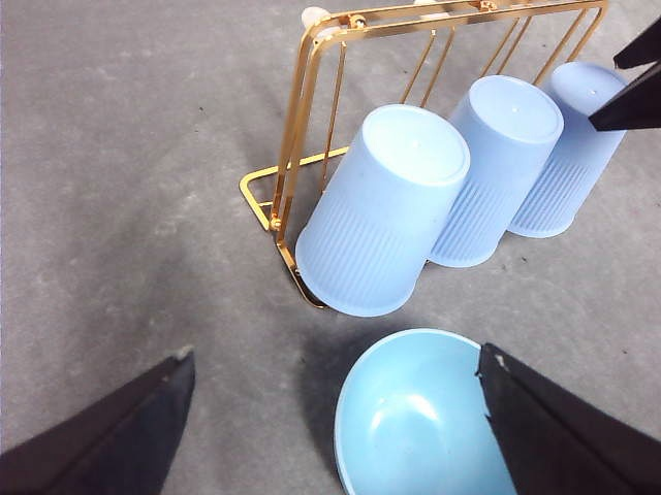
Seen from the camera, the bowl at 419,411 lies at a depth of 30.2 cm.
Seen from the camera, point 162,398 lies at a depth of 10.3 cm.
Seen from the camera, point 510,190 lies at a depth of 27.9 cm.
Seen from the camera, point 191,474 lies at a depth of 26.8 cm.
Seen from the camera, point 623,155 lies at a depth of 52.7 cm.
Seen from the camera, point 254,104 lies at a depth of 44.0 cm.
